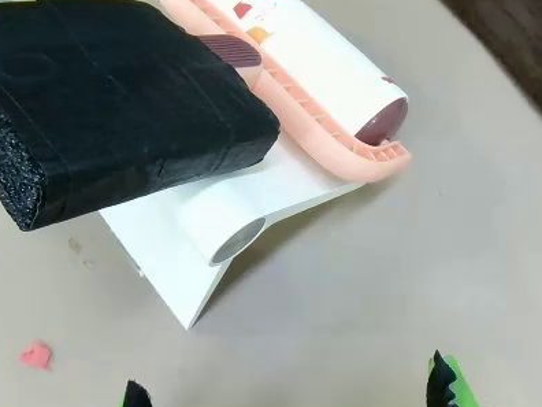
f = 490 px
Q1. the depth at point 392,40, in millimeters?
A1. 261 mm

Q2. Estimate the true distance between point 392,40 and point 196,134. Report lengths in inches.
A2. 6.8 in

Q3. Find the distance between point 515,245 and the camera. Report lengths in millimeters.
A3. 229 mm

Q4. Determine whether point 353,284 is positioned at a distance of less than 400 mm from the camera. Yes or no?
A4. Yes

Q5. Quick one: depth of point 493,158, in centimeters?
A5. 24.0 cm

